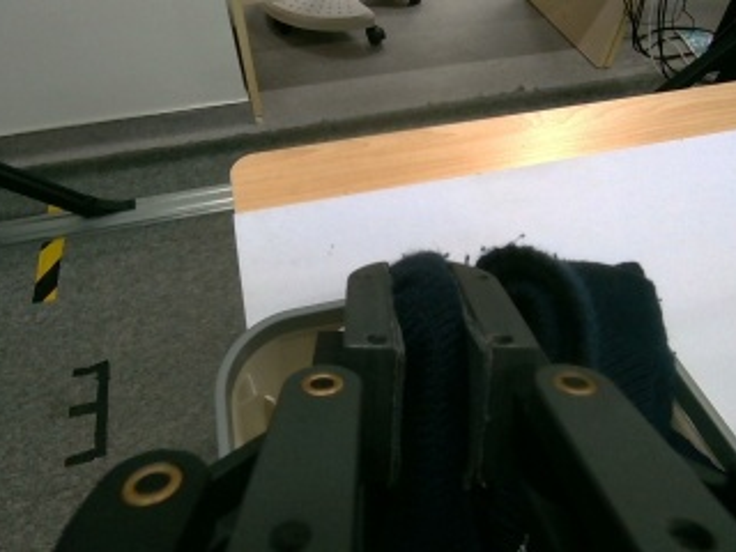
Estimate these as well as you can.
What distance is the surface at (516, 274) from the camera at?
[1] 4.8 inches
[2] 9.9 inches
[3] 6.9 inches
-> 1
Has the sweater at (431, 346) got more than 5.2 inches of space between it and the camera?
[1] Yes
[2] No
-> 2
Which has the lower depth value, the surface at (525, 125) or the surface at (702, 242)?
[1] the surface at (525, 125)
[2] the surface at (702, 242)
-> 2
